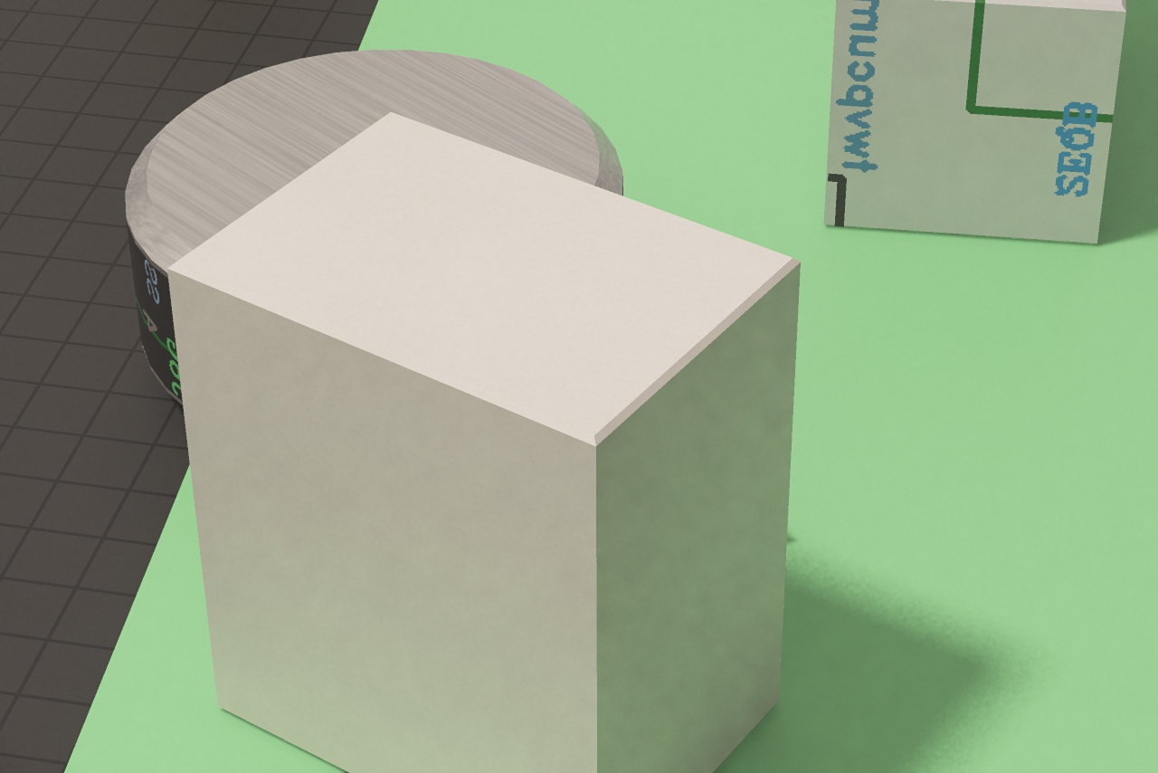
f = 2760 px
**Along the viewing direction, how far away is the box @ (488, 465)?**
34.6 centimetres.

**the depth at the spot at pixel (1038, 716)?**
40.9 centimetres.

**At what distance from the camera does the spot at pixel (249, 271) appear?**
36.2 centimetres.

